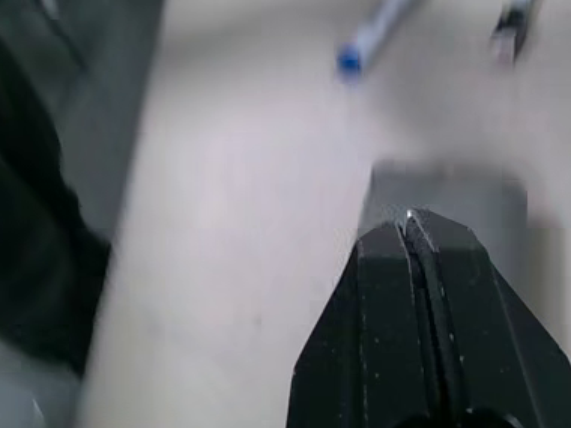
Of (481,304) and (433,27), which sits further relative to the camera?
(433,27)

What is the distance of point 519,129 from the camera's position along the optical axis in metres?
0.242

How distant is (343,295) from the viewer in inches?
2.95

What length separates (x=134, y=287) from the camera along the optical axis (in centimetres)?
26.3

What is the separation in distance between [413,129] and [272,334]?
111mm

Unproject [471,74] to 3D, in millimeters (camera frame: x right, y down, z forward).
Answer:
(87, -66, 273)

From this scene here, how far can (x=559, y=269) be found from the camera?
19.6 cm

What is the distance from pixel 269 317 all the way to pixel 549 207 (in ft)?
0.369

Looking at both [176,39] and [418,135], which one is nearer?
[418,135]

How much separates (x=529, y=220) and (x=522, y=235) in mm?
23

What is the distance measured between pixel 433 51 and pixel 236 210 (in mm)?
126

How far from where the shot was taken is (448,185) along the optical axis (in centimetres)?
20.5

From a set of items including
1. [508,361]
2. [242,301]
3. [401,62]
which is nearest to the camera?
[508,361]

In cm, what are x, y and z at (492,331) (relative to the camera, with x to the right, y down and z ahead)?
(2.3, 1.3, 6.4)

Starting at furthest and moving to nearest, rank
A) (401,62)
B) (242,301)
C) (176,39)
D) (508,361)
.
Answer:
(176,39), (401,62), (242,301), (508,361)

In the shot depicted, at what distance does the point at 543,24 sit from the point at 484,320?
0.258 meters

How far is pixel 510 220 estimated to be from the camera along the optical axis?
19.4 cm

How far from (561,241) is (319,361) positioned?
6.51 inches

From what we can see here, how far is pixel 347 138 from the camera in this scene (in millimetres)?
275

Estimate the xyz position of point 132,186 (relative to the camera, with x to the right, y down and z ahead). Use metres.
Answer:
(-0.076, -0.014, 0.308)

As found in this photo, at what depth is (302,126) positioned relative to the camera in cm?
29.1

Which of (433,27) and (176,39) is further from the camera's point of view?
(176,39)

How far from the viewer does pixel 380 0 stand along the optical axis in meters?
0.333
